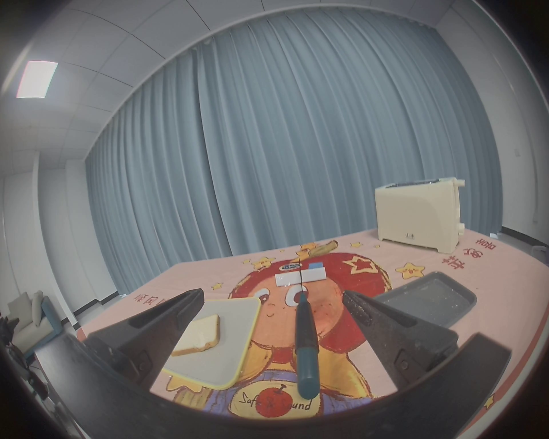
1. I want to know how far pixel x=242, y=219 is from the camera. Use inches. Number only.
43.6
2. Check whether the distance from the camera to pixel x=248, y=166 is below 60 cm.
Nope
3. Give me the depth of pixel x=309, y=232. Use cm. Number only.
103.0
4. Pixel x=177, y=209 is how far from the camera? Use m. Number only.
1.202
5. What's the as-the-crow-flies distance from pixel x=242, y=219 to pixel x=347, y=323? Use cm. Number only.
100.5
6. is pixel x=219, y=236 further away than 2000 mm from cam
Nope
